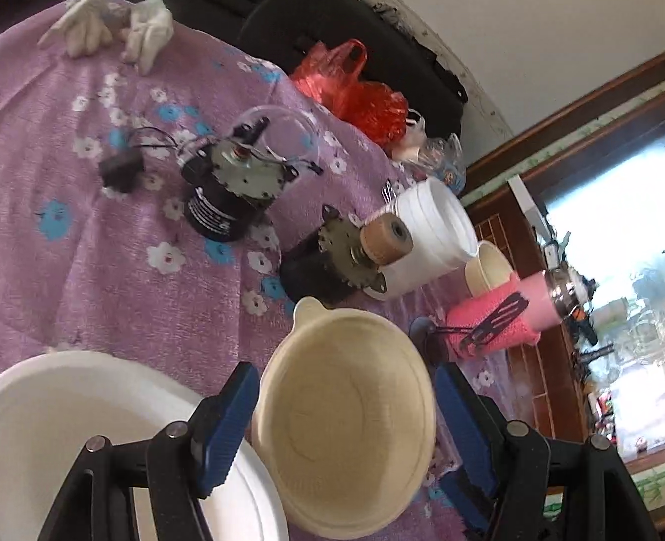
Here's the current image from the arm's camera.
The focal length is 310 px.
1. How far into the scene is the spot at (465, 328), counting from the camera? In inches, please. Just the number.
11.8
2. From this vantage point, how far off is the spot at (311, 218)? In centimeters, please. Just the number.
28.7
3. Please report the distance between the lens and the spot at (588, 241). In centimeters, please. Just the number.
102.1
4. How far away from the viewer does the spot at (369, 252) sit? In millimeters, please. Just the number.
207
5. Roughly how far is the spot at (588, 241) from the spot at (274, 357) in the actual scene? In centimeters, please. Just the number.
148.0
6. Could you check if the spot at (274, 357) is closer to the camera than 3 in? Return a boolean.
false
